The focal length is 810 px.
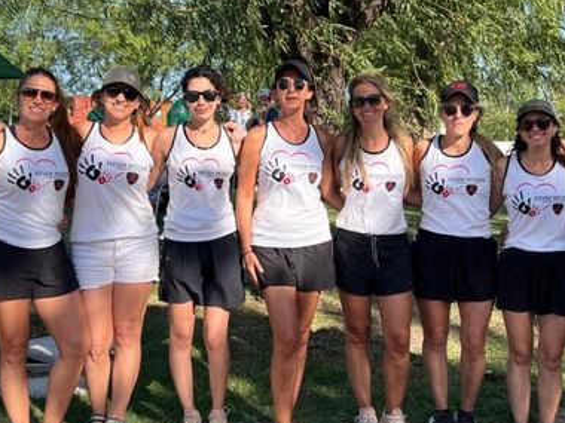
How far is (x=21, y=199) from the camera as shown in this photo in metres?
3.85

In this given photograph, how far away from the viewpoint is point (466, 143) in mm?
4219

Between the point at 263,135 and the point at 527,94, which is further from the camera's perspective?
the point at 527,94

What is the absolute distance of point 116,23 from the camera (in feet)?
19.1

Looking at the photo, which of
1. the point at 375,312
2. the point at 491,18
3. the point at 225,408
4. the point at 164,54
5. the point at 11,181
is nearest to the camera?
the point at 11,181

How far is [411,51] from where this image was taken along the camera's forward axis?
19.4 ft

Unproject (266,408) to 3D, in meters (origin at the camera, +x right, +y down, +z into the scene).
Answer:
(-0.09, 1.20, 4.89)

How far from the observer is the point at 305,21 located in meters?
5.76

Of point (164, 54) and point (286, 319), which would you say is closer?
point (286, 319)

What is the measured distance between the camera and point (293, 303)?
4.09 meters

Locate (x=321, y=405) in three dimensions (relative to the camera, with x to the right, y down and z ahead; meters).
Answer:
(0.24, 1.20, 4.94)

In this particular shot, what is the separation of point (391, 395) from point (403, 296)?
0.62m

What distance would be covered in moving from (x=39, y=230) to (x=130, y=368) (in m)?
0.89

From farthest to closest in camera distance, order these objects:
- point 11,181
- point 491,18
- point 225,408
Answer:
point 491,18, point 225,408, point 11,181

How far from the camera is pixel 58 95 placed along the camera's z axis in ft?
12.9

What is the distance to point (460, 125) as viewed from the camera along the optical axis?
163 inches

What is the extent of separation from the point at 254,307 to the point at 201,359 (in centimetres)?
143

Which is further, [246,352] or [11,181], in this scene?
[246,352]

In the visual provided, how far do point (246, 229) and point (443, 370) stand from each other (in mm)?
1346

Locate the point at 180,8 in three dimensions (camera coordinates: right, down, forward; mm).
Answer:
(-672, -1345, 5336)

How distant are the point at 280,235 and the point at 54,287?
1.13 metres

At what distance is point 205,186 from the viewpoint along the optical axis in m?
4.12

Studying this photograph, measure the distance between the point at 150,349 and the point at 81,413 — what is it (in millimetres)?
1321
